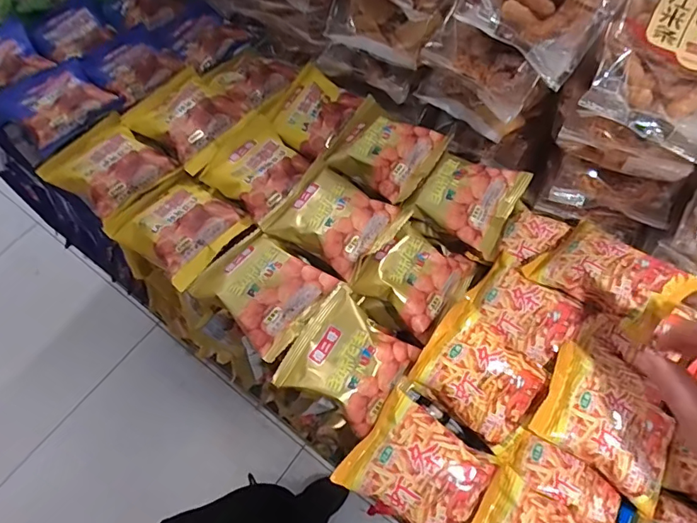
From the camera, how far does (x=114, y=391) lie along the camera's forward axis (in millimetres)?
1378

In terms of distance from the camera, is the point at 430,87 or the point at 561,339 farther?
the point at 430,87

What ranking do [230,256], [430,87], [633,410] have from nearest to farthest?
[633,410] < [230,256] < [430,87]

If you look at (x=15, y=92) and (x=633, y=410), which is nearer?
(x=633, y=410)

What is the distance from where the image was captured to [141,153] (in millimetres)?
409

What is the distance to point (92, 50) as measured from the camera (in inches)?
18.57

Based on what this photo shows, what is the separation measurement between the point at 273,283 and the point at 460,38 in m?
0.235

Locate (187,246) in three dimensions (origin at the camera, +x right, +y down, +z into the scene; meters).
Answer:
(-0.127, -0.012, 0.376)

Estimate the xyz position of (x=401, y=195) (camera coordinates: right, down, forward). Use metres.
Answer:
(0.045, -0.056, 0.406)

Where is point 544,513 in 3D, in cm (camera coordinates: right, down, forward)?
(12.1, 15.5, 29.4)

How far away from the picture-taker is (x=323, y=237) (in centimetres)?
37.6

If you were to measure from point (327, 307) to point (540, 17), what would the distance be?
0.247 meters

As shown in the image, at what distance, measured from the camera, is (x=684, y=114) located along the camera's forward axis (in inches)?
12.10

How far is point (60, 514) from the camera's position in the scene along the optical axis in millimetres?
1312

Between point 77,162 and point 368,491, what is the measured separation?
0.346 m

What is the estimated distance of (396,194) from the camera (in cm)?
40.5

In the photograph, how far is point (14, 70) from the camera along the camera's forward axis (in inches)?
17.55

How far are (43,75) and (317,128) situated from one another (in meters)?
0.262

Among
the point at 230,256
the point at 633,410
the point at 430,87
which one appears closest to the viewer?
the point at 633,410

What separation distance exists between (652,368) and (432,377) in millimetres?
134

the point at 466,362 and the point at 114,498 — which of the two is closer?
the point at 466,362

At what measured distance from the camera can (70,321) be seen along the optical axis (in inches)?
63.57

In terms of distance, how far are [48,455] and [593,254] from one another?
1491 millimetres
